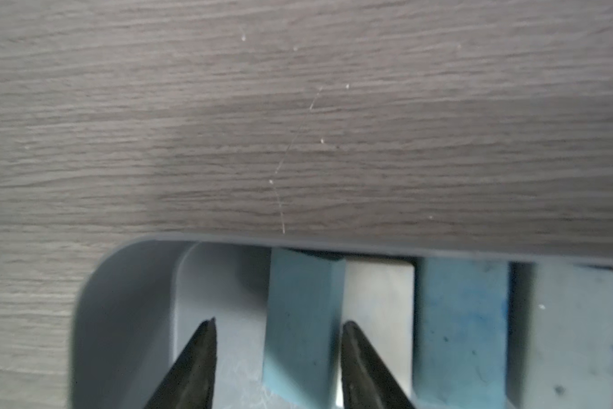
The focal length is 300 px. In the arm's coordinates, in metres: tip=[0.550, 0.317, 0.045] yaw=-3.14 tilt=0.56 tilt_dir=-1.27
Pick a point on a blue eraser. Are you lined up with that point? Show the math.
Blue eraser: at (300, 302)
Spot straight below the gripper: (288, 334)
Offset right in the image ≈ 0.004 m
Offset up in the image ≈ 0.010 m
Image right, in the arm's axes = (cos(yaw), sin(yaw)) = (cos(-3.14), sin(-3.14)) = (-1.000, -0.002)
Image up, in the arm's axes = (-sin(yaw), cos(yaw)) = (0.002, -1.000)
Move = offset right · image right + offset up · image up = 0.004 · (-1.000, -0.002) + 0.010 · (0.002, -1.000) = (-0.004, -0.010) m
Goal = tip + move = (0.550, 0.317) + (-0.004, -0.010) = (0.546, 0.307) m
Distance to move = √((-0.004)² + (-0.010)²) = 0.011 m
Lined up (within 0.02 m)? 0.011 < 0.02, so yes
